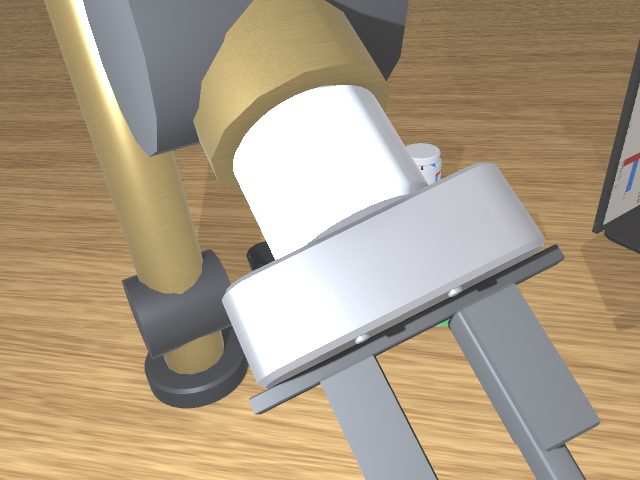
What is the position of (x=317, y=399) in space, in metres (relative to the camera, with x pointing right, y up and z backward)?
(-0.003, -0.202, -0.680)

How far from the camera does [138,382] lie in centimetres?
72.5

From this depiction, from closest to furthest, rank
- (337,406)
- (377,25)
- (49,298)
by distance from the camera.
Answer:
1. (337,406)
2. (377,25)
3. (49,298)

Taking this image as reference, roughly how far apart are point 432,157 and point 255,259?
36.3 centimetres

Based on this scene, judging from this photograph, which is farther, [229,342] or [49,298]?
[49,298]

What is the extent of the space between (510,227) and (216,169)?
0.111m

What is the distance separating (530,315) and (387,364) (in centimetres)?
56.8

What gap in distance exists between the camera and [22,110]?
174.0 centimetres

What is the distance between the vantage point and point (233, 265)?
936 millimetres

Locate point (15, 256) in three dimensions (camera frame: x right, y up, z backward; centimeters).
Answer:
(-57.2, -3.1, -101.0)

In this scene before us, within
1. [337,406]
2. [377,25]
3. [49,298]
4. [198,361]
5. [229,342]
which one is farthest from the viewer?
[49,298]

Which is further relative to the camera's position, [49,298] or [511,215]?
[49,298]

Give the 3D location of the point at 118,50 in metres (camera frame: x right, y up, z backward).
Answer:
(-0.080, 0.076, -0.215)

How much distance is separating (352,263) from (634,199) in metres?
0.714

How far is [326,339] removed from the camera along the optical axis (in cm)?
16.9

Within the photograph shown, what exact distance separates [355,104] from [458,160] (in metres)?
1.078

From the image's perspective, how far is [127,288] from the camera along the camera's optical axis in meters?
0.616

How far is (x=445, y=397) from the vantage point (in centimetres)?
66.8

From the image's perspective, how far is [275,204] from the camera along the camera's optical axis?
0.185 m

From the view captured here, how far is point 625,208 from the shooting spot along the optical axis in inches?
29.20

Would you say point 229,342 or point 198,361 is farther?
point 229,342

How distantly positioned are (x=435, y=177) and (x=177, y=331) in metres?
0.557

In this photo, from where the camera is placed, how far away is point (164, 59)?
183mm
